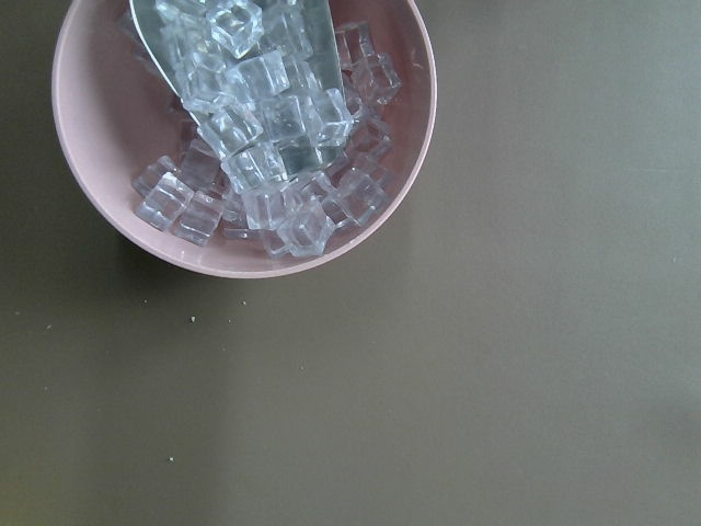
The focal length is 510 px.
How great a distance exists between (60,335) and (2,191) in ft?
0.35

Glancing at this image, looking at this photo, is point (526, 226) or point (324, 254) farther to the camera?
point (526, 226)

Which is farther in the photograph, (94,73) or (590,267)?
(590,267)

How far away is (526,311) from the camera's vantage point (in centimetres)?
36.6

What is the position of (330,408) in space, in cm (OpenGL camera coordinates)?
(-1.5, -10.4, -35.9)

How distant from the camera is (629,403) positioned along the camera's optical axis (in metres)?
0.37

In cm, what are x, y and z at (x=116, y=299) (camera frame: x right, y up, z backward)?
(-16.4, -2.7, -35.2)

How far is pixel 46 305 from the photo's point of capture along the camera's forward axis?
0.35 meters

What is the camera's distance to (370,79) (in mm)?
309

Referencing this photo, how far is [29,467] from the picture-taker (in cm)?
34.8

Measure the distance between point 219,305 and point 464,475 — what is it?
0.699 feet

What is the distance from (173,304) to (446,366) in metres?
0.20

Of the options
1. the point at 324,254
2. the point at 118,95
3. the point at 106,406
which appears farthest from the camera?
the point at 106,406

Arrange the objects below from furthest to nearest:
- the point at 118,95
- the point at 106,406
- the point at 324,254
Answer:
1. the point at 106,406
2. the point at 118,95
3. the point at 324,254

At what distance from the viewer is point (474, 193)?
36.5 centimetres

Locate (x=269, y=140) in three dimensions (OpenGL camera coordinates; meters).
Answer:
(-0.044, 0.065, -0.271)

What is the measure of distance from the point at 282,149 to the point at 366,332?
148 millimetres

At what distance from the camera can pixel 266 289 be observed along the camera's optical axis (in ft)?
1.17

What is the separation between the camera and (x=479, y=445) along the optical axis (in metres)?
0.36

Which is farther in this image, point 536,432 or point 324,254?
point 536,432

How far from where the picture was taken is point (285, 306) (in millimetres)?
358

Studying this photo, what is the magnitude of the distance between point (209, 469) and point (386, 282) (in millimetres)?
180

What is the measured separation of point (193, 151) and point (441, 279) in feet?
0.62
